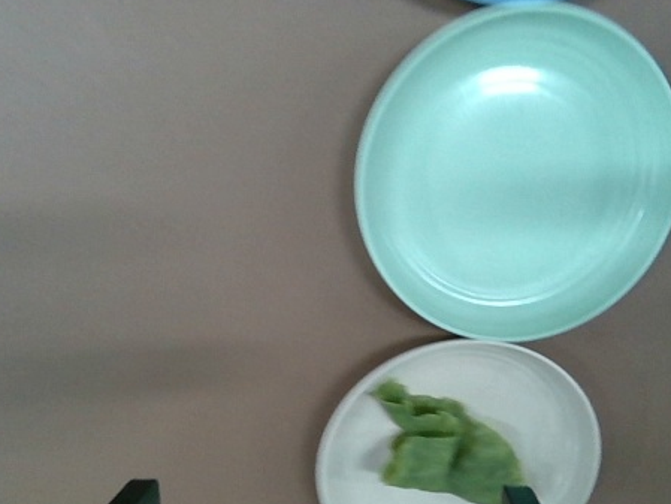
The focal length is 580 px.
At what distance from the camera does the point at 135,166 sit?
0.355m

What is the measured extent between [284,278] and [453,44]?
17.2cm

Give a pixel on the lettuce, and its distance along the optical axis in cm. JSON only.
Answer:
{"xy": [446, 452], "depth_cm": 37.5}

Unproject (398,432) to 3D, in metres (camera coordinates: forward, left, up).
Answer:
(0.396, -0.044, -0.127)

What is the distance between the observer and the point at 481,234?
1.194ft

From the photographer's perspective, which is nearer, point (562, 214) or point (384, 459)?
point (562, 214)

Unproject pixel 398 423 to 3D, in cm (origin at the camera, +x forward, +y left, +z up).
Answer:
(38.7, -4.3, -11.8)

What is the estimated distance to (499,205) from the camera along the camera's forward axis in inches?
14.18

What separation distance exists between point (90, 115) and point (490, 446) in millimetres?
327

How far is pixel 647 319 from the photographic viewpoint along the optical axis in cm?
38.6

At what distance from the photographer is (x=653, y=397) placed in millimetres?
401

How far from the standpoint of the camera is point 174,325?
14.95 inches

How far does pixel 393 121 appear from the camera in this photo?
0.339 m

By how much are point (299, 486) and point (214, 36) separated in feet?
0.994

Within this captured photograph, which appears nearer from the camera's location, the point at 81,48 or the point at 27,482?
the point at 81,48

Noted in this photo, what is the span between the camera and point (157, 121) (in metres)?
0.350

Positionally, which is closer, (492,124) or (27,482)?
(492,124)

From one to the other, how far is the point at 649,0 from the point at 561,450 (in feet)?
0.972

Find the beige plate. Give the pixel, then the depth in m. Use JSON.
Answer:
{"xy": [552, 407], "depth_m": 0.391}
